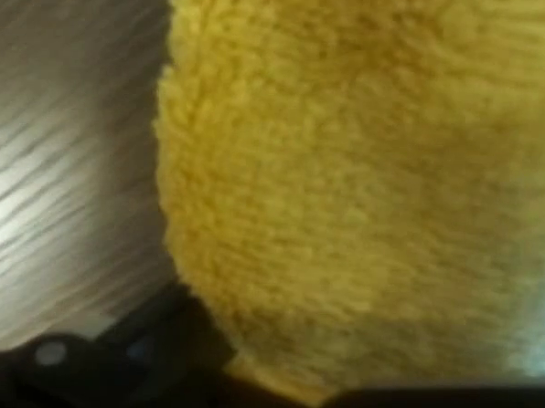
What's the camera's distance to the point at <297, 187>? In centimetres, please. around 11.9 centimetres
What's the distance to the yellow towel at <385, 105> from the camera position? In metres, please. around 0.112 metres
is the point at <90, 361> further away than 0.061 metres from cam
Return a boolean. true
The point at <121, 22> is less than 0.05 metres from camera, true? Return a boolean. false
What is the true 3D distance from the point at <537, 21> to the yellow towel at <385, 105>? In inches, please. around 1.1 inches
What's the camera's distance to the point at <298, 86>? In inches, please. around 4.4 inches
